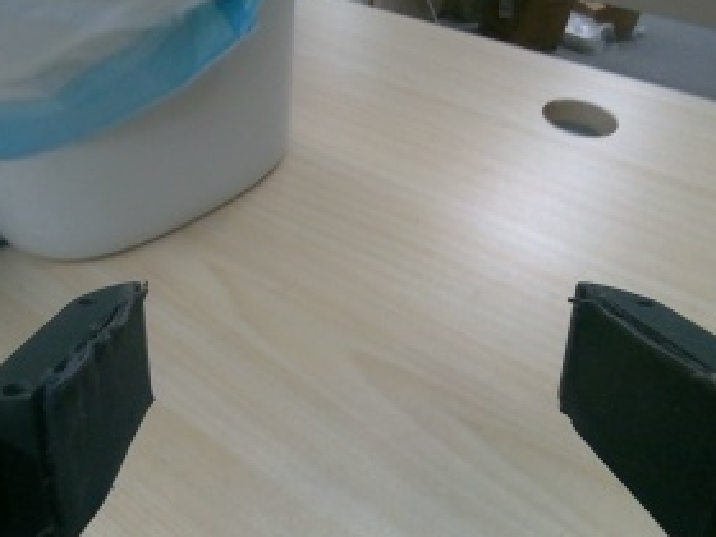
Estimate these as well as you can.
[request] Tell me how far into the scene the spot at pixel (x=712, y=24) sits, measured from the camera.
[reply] It's roughly 136.7 cm from the lens.
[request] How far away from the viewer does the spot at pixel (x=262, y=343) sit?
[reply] Maybe 23.9 cm.
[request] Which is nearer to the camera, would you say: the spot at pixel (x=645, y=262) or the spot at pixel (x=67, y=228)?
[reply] The spot at pixel (x=67, y=228) is closer.
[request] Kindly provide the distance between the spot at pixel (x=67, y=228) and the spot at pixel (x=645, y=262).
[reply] ~28.4 cm
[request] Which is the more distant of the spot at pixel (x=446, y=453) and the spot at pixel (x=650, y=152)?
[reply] I think the spot at pixel (x=650, y=152).
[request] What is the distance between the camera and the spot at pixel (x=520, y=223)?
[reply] About 30.8 cm.
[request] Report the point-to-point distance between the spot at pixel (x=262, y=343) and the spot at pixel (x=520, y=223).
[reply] Estimated: 15.6 cm.
